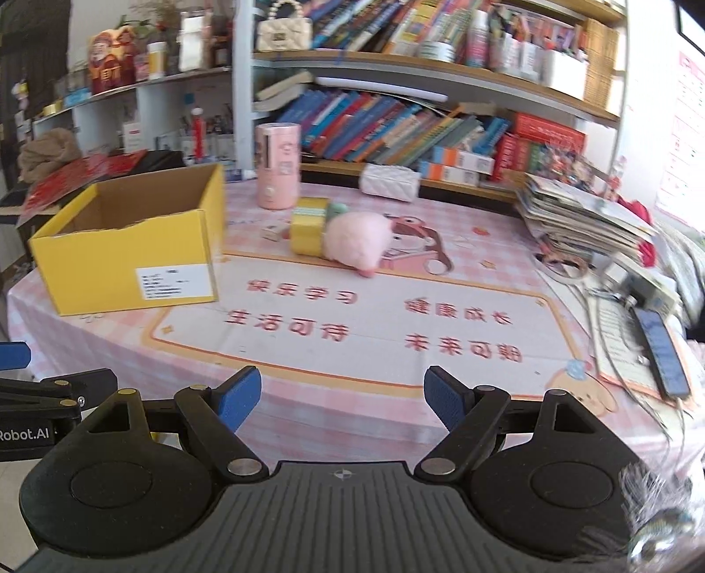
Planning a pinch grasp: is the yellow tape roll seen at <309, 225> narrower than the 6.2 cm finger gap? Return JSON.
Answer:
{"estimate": true}
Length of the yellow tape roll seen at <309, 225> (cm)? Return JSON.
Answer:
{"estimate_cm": 7.8}
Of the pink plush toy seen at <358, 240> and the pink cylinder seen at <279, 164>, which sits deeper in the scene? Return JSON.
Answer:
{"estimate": "pink cylinder"}
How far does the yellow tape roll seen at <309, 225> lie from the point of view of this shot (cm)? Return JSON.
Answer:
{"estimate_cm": 41.4}
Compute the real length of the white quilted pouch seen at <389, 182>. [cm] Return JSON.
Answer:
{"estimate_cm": 12.7}
